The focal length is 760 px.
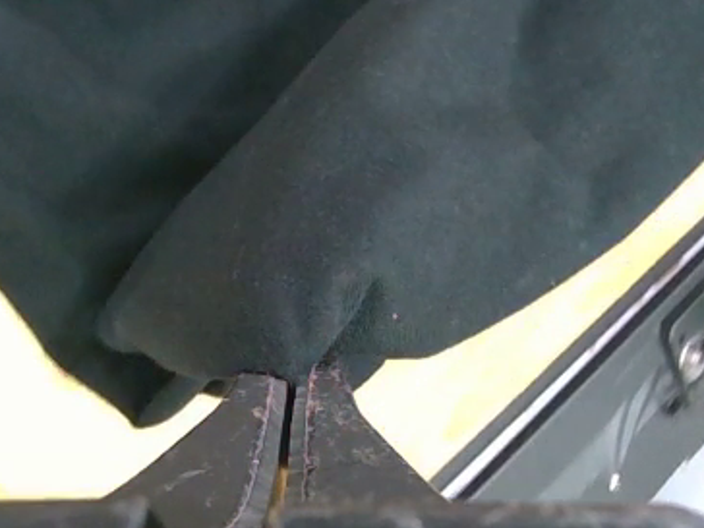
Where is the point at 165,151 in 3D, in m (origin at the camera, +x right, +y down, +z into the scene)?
(-0.070, -0.042, 0.283)

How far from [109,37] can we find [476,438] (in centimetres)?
28.3

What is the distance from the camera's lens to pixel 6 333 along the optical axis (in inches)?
10.76

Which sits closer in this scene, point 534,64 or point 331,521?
point 331,521

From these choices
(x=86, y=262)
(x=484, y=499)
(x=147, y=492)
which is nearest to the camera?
(x=147, y=492)

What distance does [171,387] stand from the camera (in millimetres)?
298

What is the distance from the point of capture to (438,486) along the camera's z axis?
412mm

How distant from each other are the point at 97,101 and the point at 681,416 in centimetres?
44.9

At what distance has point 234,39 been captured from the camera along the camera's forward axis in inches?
11.60

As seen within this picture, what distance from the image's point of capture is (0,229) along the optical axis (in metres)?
0.26

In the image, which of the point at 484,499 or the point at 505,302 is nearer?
the point at 505,302

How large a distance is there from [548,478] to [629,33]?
33.6 centimetres

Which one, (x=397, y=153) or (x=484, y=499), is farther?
(x=484, y=499)

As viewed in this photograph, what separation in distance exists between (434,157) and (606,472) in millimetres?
388

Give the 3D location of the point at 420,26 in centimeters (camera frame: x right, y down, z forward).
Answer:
(1.6, -5.7, 18.3)

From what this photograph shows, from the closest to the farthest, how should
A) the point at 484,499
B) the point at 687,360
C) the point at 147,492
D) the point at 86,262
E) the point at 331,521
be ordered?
the point at 331,521 < the point at 147,492 < the point at 86,262 < the point at 484,499 < the point at 687,360

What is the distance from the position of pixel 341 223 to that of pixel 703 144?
3.97 inches

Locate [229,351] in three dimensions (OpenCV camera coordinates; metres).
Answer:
(-0.024, 0.017, 0.146)

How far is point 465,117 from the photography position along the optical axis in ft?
0.58

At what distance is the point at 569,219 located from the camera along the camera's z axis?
0.602 feet

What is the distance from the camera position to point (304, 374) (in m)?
0.12

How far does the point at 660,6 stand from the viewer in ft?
0.60

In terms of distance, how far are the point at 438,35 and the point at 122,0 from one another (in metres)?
0.14
